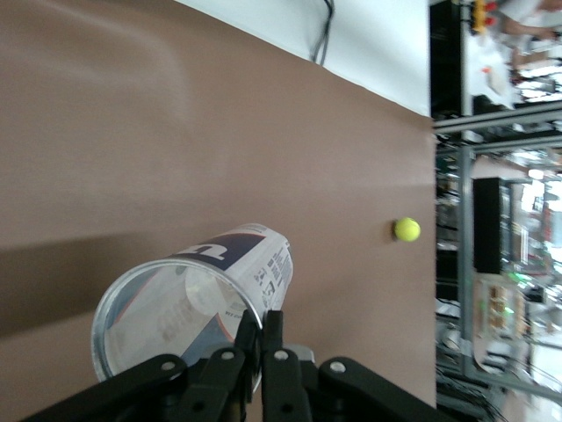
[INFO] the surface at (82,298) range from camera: 35.6 centimetres.
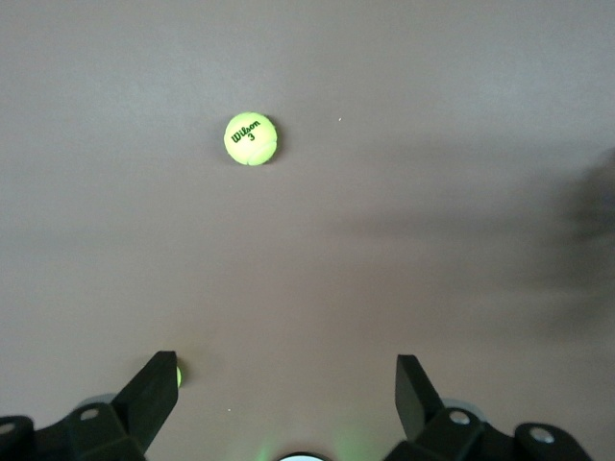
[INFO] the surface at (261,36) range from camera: 48.8 centimetres.
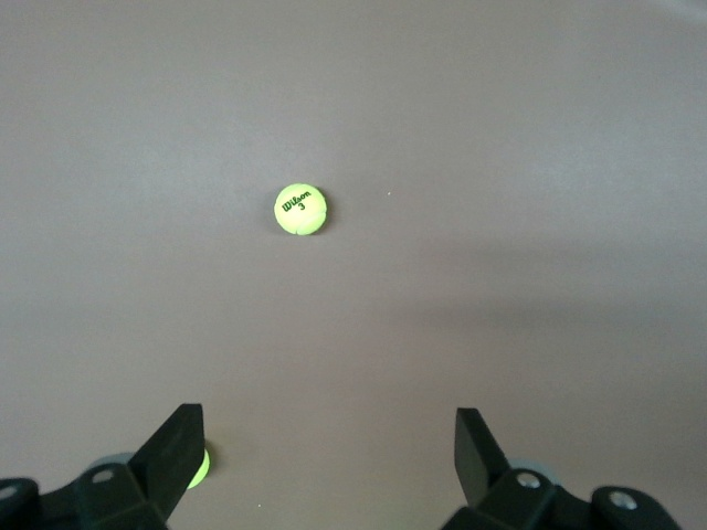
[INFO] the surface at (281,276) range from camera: 62.4 centimetres.
